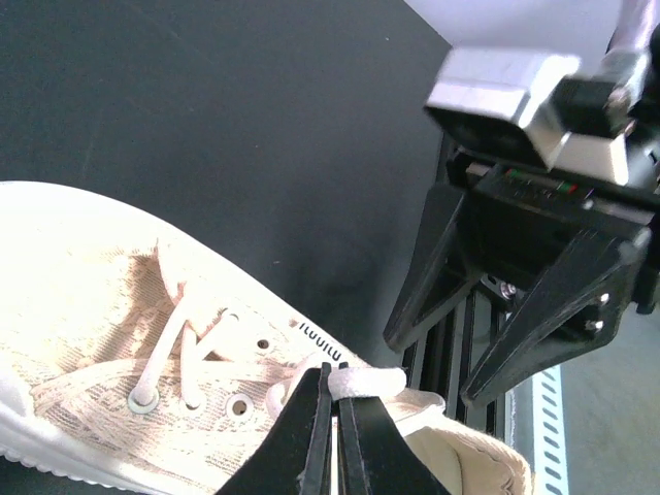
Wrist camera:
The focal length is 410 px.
range offset the point at [96, 92] behind the point at [542, 200] (metres): 0.052
the point at [314, 81] z distance from camera (metres): 0.332
the point at [26, 151]–the point at [93, 392] distance (metres): 0.131
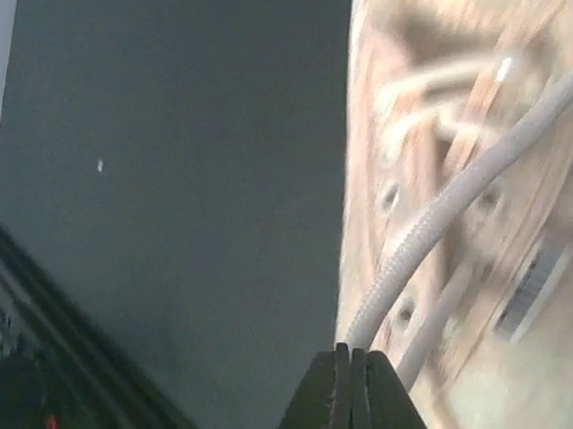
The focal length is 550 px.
the point at [274, 160] z distance from camera (metres): 0.269
the point at [234, 275]–the point at [168, 228] distance (metres): 0.071
